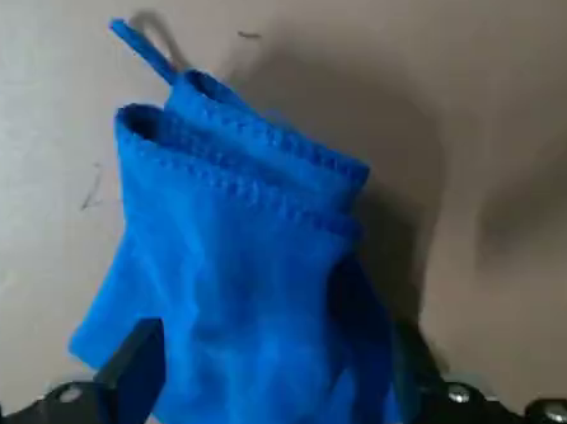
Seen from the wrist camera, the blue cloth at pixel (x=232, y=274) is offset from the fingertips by 0.5 inches left.
